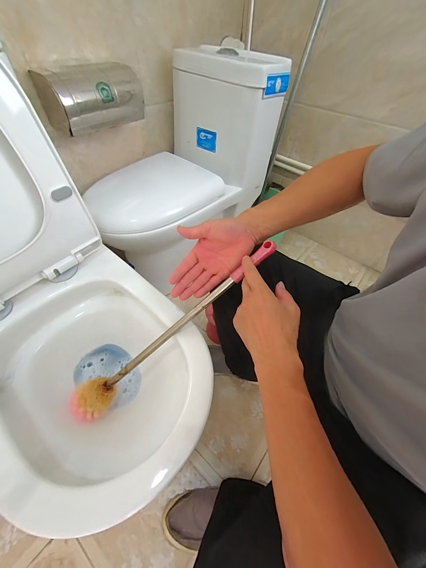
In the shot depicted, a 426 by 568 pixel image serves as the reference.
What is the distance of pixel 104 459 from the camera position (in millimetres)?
392

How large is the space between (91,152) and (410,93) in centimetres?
107.9

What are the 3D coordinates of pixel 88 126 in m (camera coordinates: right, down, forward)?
(-0.330, -0.418, 0.597)

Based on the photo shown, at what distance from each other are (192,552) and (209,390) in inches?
17.35

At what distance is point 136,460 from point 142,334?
9.70 inches

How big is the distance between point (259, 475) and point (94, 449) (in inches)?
17.76

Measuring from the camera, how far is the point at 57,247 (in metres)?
0.463

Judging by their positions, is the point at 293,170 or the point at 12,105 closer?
the point at 12,105

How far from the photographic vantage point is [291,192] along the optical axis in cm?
39.1

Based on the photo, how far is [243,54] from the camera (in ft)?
2.238

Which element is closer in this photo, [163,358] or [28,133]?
[28,133]

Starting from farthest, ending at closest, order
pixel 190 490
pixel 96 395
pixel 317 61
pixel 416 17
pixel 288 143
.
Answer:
pixel 288 143 > pixel 317 61 > pixel 416 17 > pixel 190 490 > pixel 96 395

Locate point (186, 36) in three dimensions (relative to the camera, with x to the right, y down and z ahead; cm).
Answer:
(-9.1, -86.6, 78.6)

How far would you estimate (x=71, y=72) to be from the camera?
0.547 meters

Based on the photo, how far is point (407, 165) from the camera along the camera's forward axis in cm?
26.9

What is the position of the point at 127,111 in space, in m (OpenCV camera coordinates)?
(-0.257, -0.521, 0.679)

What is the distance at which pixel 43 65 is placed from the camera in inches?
21.94

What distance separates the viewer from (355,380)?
0.308 m

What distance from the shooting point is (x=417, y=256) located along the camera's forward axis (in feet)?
0.782

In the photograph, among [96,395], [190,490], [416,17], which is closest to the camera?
[96,395]

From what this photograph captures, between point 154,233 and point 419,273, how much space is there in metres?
0.589

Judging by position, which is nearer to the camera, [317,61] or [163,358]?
[163,358]

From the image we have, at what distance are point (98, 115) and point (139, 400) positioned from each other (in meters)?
0.734
